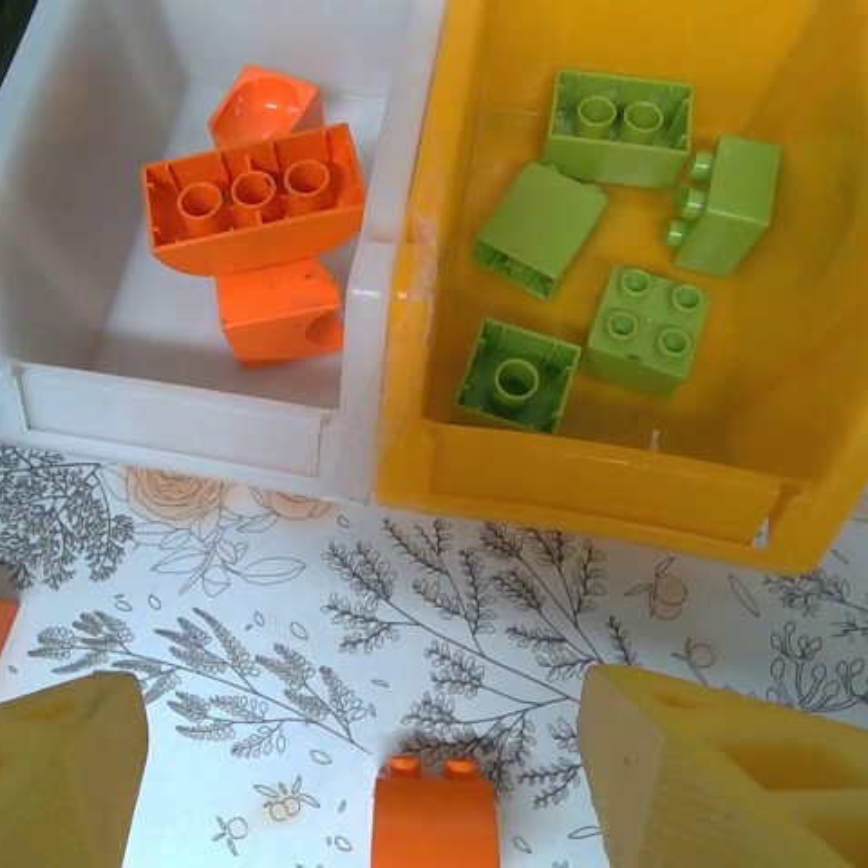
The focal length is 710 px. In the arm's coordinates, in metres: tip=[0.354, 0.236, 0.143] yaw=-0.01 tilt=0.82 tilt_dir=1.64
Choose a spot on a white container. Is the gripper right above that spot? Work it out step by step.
White container: at (93, 344)
Where the gripper would land: (398, 706)
Gap right in the picture ≈ -0.101 m
Gap up in the picture ≈ 0.121 m
Picture right, in the arm's axes = (cos(yaw), sin(yaw)) = (cos(-0.01), sin(-0.01)) = (1.000, -0.010)
Picture up, in the arm's axes = (-sin(yaw), cos(yaw)) = (0.010, 1.000)
Move = gap right · picture right + gap up · picture up = -0.101 · (1.000, -0.010) + 0.121 · (0.010, 1.000) = (-0.100, 0.122) m
Goal = tip + move = (0.354, 0.236) + (-0.100, 0.122) = (0.254, 0.358) m
Distance to move = √((-0.100)² + 0.122²) = 0.158 m
Lined up (within 0.02 m)? 0.158 ≥ 0.02, so no
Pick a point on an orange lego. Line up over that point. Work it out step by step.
Orange lego: at (431, 823)
Where the gripper would land: (398, 706)
Gap right in the picture ≈ 0.008 m
Gap up in the picture ≈ -0.028 m
Picture right, in the arm's axes = (cos(yaw), sin(yaw)) = (cos(-0.01), sin(-0.01)) = (1.000, -0.010)
Picture up, in the arm's axes = (-sin(yaw), cos(yaw)) = (0.010, 1.000)
Move = gap right · picture right + gap up · picture up = 0.008 · (1.000, -0.010) + (-0.028) · (0.010, 1.000) = (0.008, -0.028) m
Goal = tip + move = (0.354, 0.236) + (0.008, -0.028) = (0.362, 0.208) m
Distance to move = √(0.008² + (-0.028)²) = 0.029 m
Lined up already (within 0.02 m)? 0.029 ≥ 0.02, so no
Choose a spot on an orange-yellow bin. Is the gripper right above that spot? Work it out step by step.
Orange-yellow bin: at (780, 424)
Where the gripper would land: (398, 706)
Gap right in the picture ≈ 0.111 m
Gap up in the picture ≈ 0.071 m
Picture right, in the arm's axes = (cos(yaw), sin(yaw)) = (cos(-0.01), sin(-0.01)) = (1.000, -0.010)
Picture up, in the arm's axes = (-sin(yaw), cos(yaw)) = (0.010, 1.000)
Move = gap right · picture right + gap up · picture up = 0.111 · (1.000, -0.010) + 0.071 · (0.010, 1.000) = (0.112, 0.070) m
Goal = tip + move = (0.354, 0.236) + (0.112, 0.070) = (0.466, 0.306) m
Distance to move = √(0.112² + 0.070²) = 0.132 m
Lined up (within 0.02 m)? 0.132 ≥ 0.02, so no
